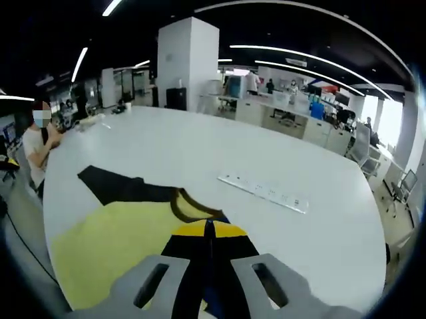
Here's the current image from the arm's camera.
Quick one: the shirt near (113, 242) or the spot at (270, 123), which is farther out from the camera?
spot at (270, 123)
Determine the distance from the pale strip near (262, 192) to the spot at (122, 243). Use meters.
0.387
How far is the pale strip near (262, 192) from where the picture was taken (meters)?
0.379
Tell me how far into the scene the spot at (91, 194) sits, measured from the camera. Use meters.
0.323
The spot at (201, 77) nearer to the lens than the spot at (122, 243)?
No
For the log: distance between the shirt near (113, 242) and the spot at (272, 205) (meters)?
0.400
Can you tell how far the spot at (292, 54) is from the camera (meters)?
3.435
